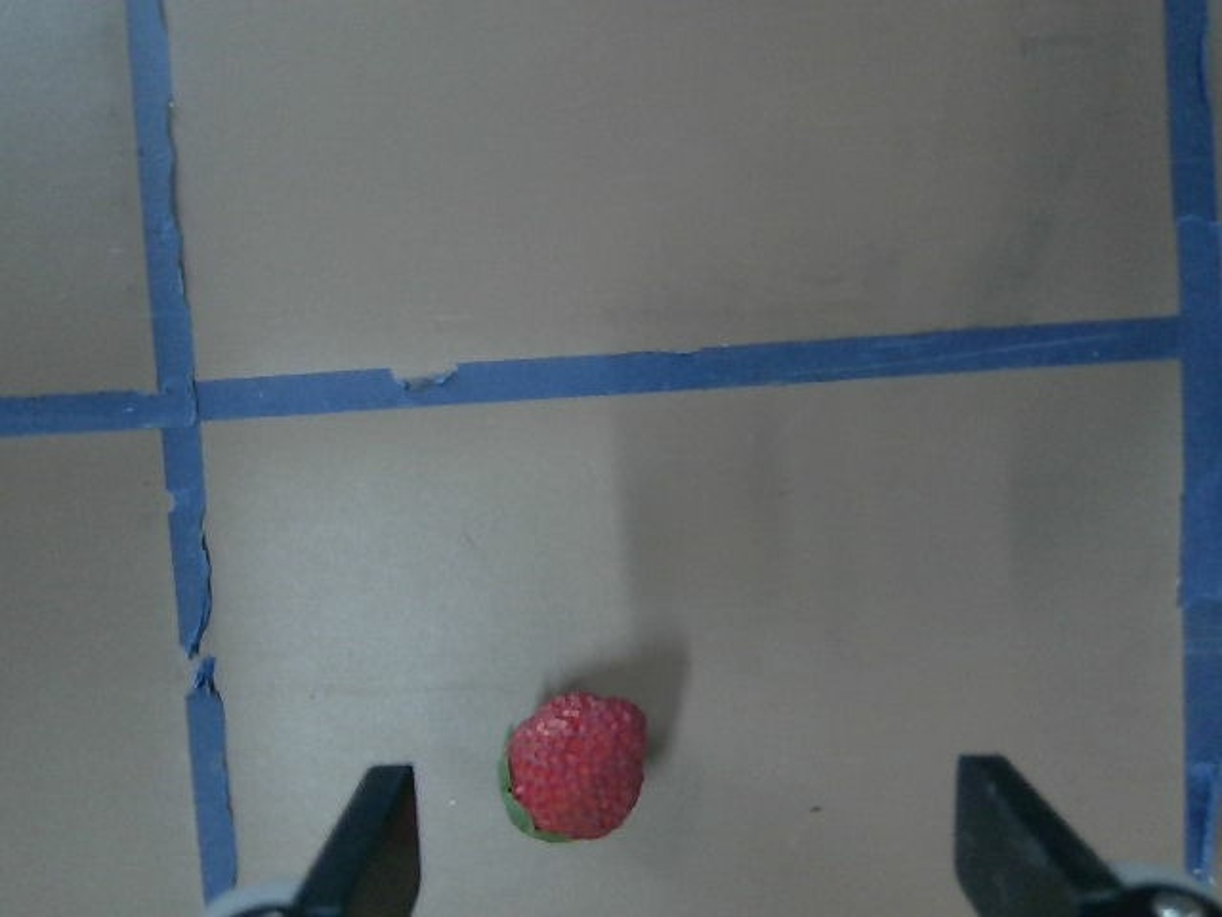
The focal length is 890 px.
The strawberry is how far from the camera? Answer: 19.1 cm
